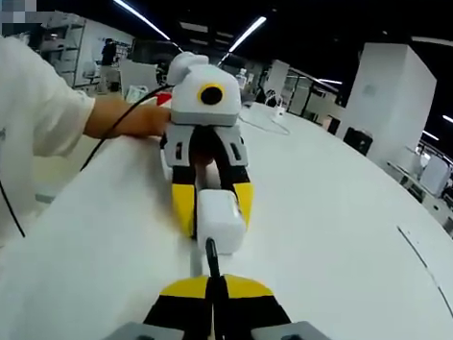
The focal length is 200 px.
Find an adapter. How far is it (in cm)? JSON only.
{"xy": [221, 221], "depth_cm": 15.5}
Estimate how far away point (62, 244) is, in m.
0.13
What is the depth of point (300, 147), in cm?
61.6
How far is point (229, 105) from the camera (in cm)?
21.4
